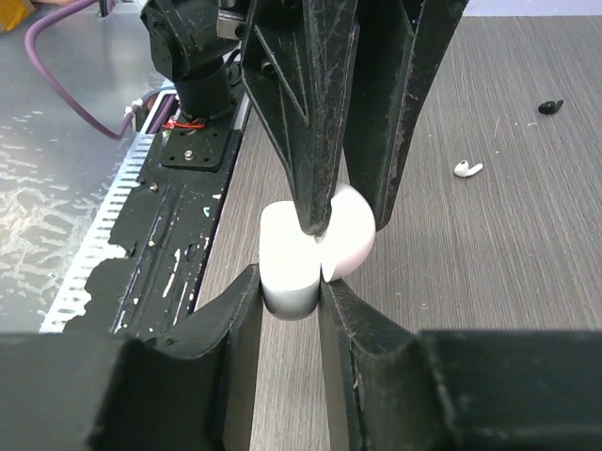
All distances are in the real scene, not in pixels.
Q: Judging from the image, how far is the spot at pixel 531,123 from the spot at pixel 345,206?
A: Somewhere around 15.9in.
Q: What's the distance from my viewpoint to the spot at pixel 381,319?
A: It's about 3.5in away.
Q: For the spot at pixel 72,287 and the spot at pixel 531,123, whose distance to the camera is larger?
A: The spot at pixel 531,123 is the farther one.
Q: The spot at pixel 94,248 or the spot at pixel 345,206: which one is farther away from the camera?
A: The spot at pixel 94,248 is farther.
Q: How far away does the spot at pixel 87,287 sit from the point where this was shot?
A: Depth: 13.2in.
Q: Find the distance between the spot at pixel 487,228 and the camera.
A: Depth: 13.6in.
